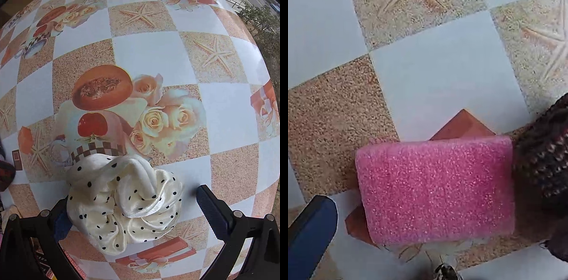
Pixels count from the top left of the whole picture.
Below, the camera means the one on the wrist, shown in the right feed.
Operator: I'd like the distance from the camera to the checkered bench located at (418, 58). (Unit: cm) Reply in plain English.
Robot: Its depth is about 14.3 cm.
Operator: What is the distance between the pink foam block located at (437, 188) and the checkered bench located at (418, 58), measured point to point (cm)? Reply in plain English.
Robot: They're about 6.5 cm apart.
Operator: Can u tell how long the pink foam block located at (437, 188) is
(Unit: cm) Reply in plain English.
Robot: Roughly 6.8 cm.
